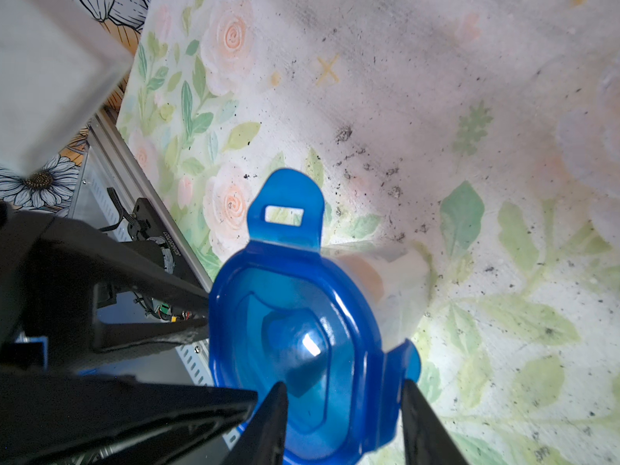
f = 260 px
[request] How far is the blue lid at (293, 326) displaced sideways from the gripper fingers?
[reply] 2.1 cm left
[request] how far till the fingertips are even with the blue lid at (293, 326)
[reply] 2.1 cm
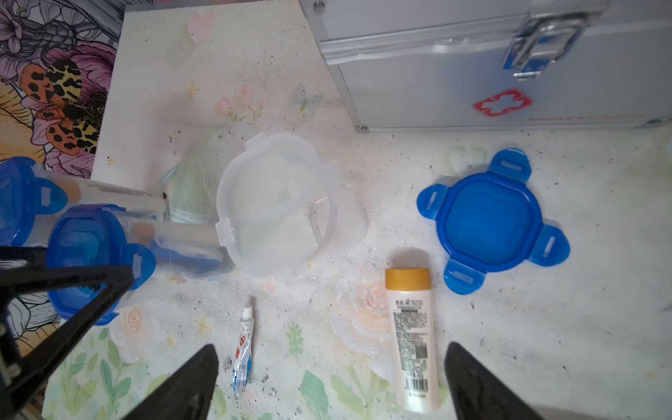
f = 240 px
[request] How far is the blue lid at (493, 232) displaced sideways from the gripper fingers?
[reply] 15.2 cm right
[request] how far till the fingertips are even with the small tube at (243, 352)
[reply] 12.5 cm
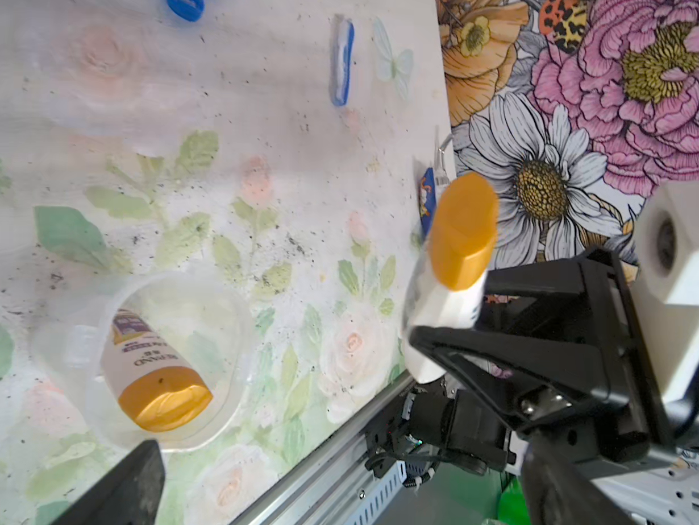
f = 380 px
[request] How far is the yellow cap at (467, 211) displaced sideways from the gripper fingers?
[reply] 4.4 cm right
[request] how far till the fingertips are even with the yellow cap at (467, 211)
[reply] 7.0 cm
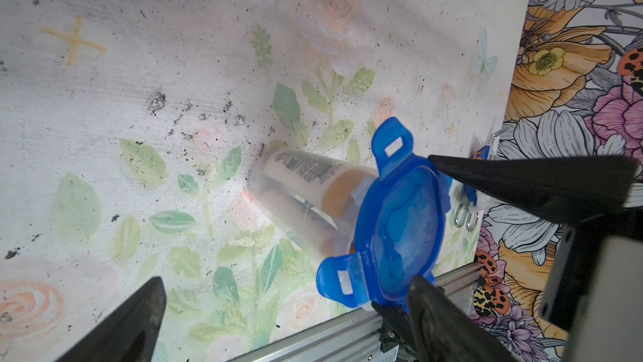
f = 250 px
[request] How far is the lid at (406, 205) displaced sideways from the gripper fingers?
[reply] 6.9 cm right
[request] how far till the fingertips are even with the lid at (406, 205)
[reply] 5.6 cm
